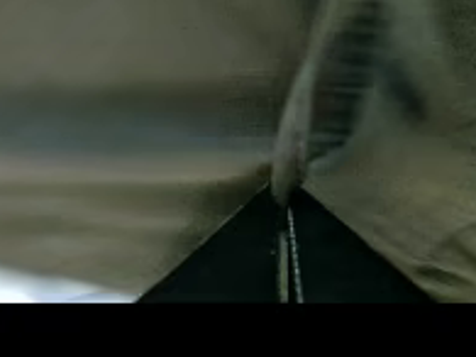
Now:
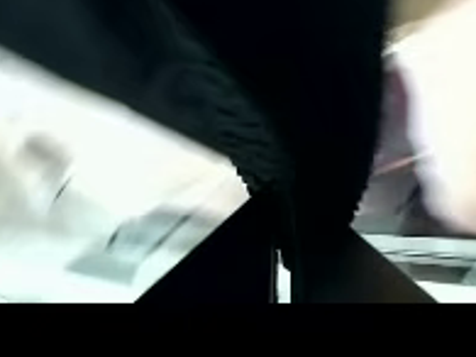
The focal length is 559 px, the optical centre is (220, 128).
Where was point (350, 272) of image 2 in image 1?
on the gripper
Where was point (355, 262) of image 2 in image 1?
on the gripper
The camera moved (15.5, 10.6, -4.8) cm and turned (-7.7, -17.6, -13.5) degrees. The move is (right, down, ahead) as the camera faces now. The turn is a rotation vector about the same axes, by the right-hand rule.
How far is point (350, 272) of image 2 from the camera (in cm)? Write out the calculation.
In image 1: it moves with the camera, so can't triangulate
Estimated depth ≈ 11.0 cm
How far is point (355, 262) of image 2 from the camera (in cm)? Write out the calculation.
In image 1: it moves with the camera, so can't triangulate
Estimated depth ≈ 11.4 cm
